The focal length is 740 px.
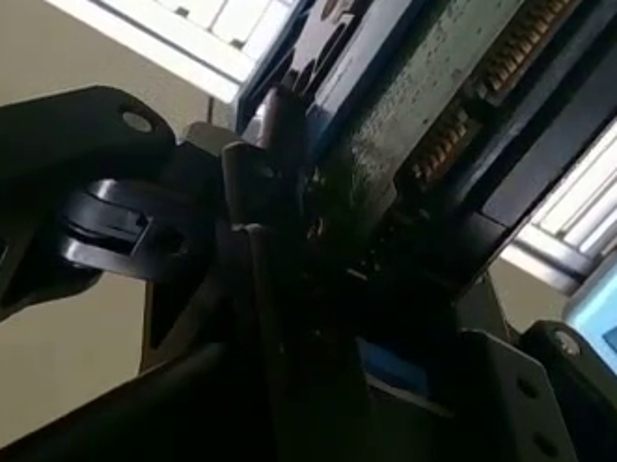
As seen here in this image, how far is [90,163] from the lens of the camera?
0.10 metres

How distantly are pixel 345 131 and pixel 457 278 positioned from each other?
0.107ft

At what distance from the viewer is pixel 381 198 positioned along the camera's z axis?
109 mm

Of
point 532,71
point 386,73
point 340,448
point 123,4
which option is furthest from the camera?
point 123,4

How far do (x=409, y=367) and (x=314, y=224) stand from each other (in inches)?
1.09

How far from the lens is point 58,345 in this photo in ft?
4.99

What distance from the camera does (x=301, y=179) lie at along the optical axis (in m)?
0.13

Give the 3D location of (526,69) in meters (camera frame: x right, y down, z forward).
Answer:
(0.029, -0.021, 0.097)

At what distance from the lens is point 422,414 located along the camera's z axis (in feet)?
0.32

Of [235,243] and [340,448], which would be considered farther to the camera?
[235,243]

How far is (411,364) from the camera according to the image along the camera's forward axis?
4.40 inches

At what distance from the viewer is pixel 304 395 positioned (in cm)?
7.9

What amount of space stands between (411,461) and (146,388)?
32mm

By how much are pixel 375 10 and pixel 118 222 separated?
63mm

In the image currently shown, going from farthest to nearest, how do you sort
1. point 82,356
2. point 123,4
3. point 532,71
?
point 82,356 > point 123,4 > point 532,71

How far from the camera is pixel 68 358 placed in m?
1.53

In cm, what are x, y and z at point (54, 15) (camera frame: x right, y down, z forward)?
(-43.9, -37.3, 125.7)

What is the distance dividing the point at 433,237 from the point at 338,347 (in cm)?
2.7

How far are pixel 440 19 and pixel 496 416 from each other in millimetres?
59

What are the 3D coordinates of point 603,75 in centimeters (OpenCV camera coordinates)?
(3.8, -2.0, 9.5)

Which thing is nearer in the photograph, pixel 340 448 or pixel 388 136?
pixel 340 448

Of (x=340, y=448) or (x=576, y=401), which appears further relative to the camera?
(x=576, y=401)

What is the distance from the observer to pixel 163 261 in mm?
112
